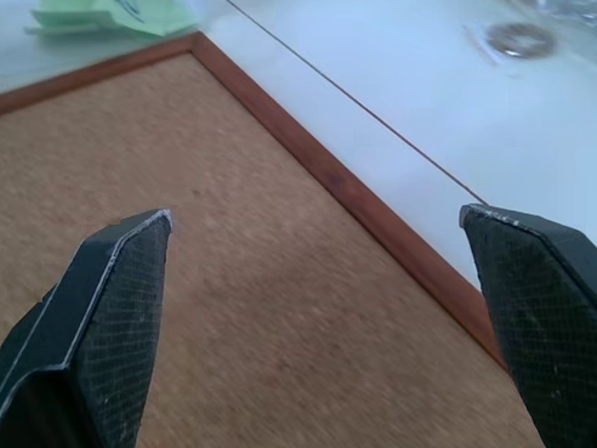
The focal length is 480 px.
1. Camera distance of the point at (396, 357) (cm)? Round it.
approximately 19 cm
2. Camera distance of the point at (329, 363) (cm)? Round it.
approximately 18 cm
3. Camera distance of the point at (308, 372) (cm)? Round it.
approximately 18 cm
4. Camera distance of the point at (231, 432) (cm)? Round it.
approximately 17 cm
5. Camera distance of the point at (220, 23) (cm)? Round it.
approximately 36 cm
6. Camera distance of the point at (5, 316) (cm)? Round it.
approximately 19 cm
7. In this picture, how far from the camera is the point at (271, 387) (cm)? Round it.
approximately 18 cm
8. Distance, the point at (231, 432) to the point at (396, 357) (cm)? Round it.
approximately 7 cm
